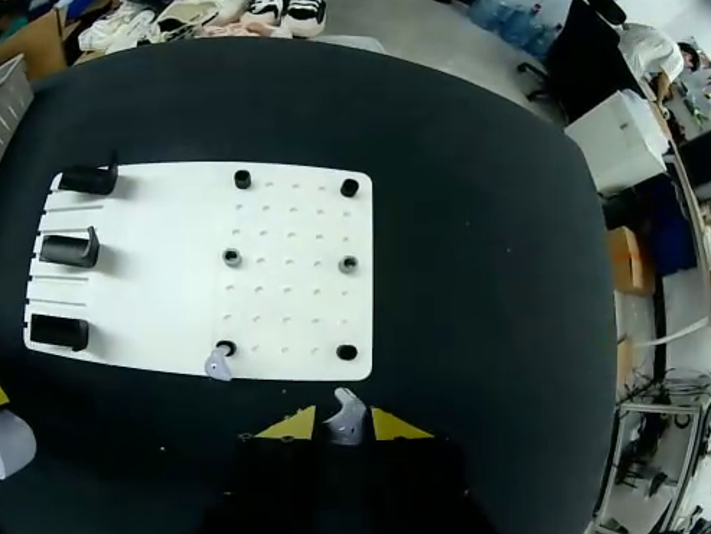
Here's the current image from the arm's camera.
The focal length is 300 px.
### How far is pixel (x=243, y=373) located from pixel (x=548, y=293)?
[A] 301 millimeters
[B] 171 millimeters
A

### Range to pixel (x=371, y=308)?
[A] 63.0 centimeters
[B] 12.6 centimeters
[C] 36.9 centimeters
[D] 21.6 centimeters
D

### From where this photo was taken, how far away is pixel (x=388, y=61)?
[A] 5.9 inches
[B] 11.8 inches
B

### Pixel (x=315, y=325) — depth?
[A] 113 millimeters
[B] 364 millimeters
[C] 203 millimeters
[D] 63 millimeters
C

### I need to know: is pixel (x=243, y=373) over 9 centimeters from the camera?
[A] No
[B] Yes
B

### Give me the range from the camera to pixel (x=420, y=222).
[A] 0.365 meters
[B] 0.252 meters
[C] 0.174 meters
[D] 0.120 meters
B

